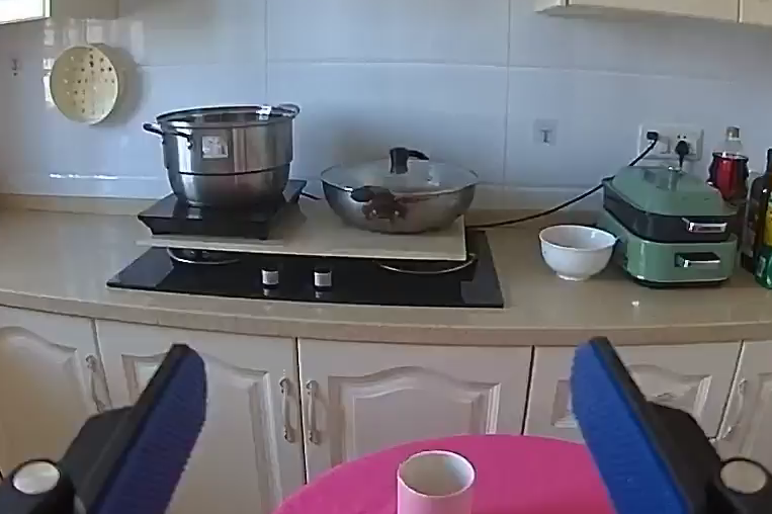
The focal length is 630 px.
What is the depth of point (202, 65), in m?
1.55
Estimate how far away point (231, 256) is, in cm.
125.8
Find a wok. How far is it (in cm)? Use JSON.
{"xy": [400, 189], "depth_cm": 118.2}
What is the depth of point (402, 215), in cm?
116.1
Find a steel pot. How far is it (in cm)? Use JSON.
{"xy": [223, 158], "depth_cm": 119.4}
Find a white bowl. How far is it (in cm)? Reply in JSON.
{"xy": [576, 250], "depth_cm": 115.4}
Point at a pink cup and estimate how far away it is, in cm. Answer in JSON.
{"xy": [435, 505], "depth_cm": 57.7}
